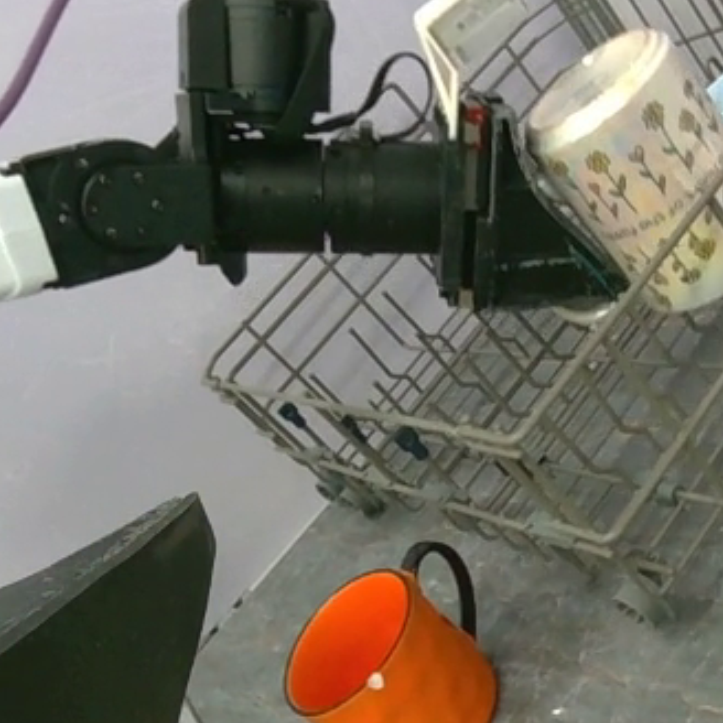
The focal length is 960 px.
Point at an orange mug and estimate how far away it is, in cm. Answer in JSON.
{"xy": [391, 682], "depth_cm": 47.3}
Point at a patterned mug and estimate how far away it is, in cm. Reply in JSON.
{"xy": [631, 139], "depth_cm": 45.0}
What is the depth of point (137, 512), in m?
0.818
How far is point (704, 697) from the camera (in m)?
0.448
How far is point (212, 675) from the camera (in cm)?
73.6
